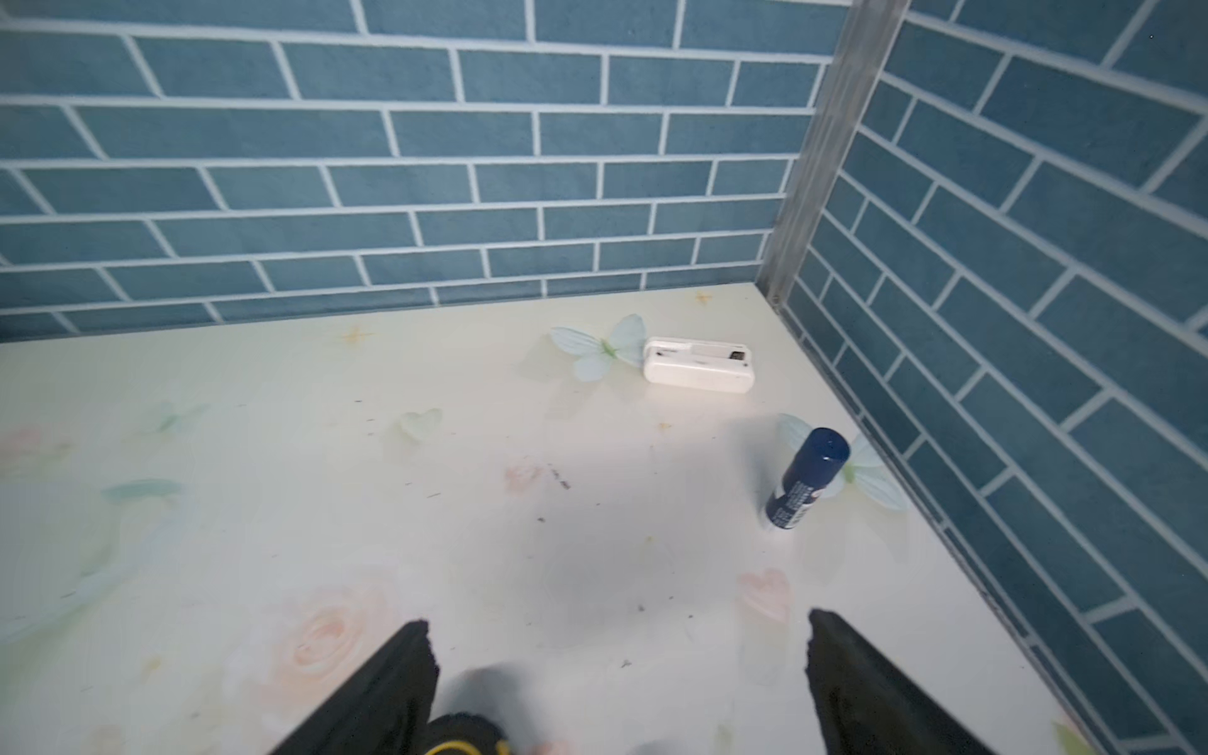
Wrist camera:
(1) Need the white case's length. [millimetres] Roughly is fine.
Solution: 105
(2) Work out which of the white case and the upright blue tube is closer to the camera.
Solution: upright blue tube
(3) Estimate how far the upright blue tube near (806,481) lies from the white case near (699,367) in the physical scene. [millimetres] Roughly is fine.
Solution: 153
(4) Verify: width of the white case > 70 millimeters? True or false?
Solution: false
